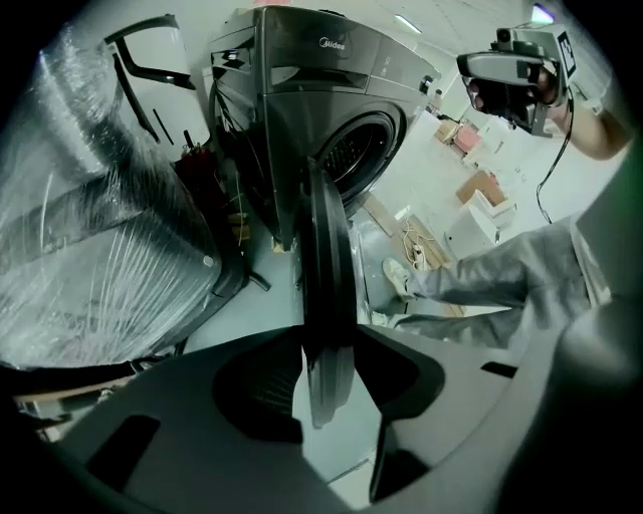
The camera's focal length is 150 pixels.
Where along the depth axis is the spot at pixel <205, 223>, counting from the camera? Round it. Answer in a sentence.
The distance from the camera to the spot at pixel <205, 223> is 17in.
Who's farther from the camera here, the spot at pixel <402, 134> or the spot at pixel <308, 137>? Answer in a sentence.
Of the spot at pixel <402, 134> and the spot at pixel <308, 137>, the one sitting further away is the spot at pixel <402, 134>.
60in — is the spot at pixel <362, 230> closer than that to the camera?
yes
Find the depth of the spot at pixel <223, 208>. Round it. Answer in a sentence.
The distance from the camera to the spot at pixel <223, 208> is 25in.
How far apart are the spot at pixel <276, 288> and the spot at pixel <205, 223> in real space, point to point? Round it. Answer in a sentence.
The vector from the spot at pixel <276, 288> to the spot at pixel <205, 223> has a length of 17in.
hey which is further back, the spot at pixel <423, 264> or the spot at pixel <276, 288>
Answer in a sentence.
Of the two, the spot at pixel <423, 264> and the spot at pixel <276, 288>, the farther is the spot at pixel <423, 264>.
